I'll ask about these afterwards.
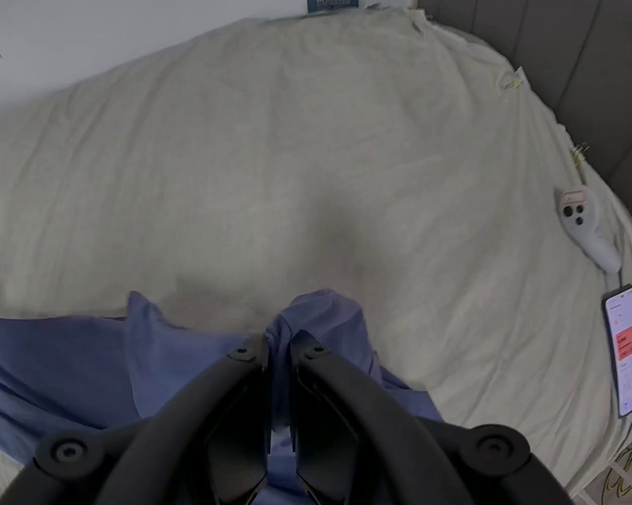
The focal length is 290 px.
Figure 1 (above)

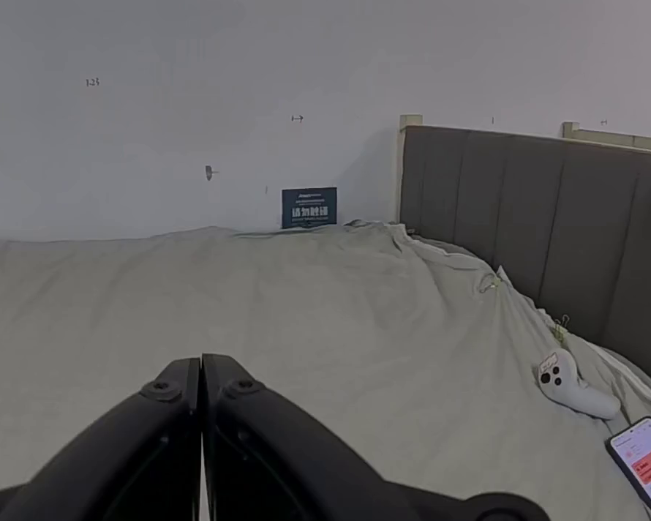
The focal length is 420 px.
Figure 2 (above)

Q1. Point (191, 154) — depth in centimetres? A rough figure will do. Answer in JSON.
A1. {"value_cm": 113}

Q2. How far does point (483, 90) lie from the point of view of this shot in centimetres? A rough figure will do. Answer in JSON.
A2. {"value_cm": 136}

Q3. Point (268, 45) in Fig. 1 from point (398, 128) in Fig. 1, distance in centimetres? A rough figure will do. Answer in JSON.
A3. {"value_cm": 43}

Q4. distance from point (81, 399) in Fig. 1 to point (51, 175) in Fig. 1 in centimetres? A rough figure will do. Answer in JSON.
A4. {"value_cm": 45}

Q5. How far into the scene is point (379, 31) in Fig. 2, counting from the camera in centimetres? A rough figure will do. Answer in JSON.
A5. {"value_cm": 118}

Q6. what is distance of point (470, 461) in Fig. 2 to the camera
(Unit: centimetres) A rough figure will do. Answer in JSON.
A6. {"value_cm": 42}

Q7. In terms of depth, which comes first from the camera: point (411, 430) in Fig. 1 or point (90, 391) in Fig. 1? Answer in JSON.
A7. {"value": "point (411, 430) in Fig. 1"}

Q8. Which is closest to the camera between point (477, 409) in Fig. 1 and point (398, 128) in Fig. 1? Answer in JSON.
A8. {"value": "point (477, 409) in Fig. 1"}

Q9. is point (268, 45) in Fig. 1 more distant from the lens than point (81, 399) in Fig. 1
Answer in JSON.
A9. {"value": true}

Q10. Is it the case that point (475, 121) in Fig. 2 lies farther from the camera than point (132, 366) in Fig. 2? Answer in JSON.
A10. {"value": true}

